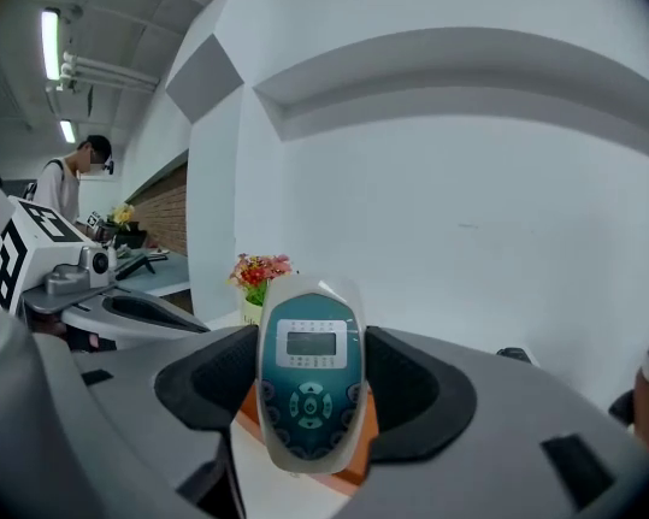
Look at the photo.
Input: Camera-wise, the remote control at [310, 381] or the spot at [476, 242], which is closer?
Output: The remote control at [310, 381] is the nearer one.
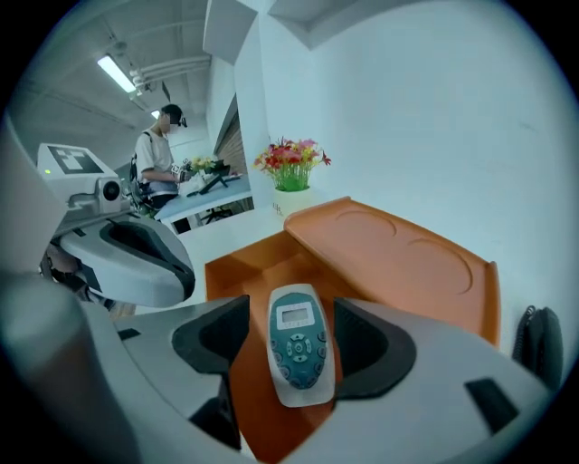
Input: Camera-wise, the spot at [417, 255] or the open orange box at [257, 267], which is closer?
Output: The spot at [417, 255] is the nearer one.
